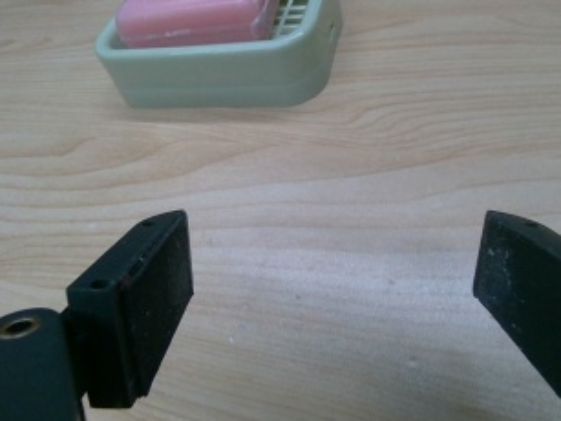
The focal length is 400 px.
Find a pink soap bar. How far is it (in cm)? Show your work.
Pixel: (158, 22)
Endpoints: (117, 23), (273, 23)
Apparent span = 273 - 117 = 156 px
Actual span ~ 7.8 cm
Depth = focal length * actual span / apparent span = 400 * 7.8 / 156 = 20.0 cm
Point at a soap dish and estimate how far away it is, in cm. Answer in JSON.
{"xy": [271, 72], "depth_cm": 18.5}
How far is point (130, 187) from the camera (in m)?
0.190
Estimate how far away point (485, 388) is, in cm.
11.8
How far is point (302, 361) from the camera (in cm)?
13.2
